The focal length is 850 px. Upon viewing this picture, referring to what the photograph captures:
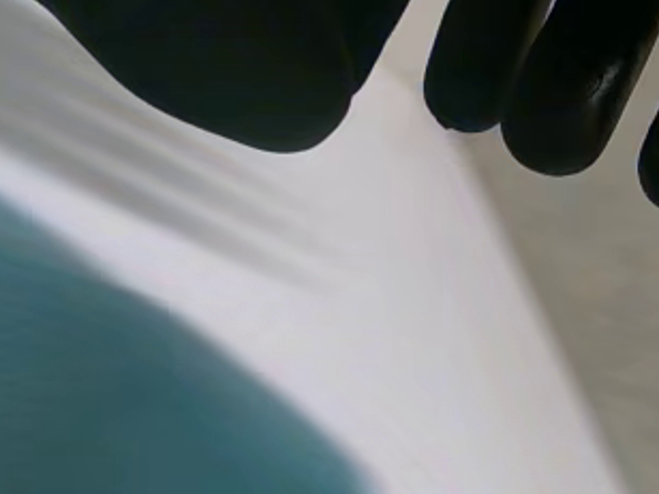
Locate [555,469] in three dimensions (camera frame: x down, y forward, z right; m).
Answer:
(0.159, 0.599, 0.162)

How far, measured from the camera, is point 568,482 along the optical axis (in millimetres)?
593

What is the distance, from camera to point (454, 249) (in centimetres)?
69.2

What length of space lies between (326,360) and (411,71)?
14.87 inches

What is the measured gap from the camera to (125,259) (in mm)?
400

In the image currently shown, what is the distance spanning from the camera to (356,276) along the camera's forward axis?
0.576 meters

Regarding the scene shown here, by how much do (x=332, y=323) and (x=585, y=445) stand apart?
222mm

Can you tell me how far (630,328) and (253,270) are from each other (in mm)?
286

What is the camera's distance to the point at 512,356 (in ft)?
2.111

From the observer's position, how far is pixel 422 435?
0.517 metres

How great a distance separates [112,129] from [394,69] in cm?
38.1

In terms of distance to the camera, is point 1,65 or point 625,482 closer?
point 1,65

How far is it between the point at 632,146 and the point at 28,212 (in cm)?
44.3

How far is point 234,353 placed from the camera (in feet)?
1.374

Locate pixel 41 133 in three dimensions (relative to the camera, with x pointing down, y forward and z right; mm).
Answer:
(-54, 414, -135)

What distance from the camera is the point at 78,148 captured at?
42.8 centimetres

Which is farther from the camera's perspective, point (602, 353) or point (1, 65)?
point (602, 353)

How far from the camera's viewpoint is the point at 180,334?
0.396m

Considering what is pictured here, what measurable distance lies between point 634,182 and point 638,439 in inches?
7.44

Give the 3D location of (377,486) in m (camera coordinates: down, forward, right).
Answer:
(0.124, 0.444, 0.026)
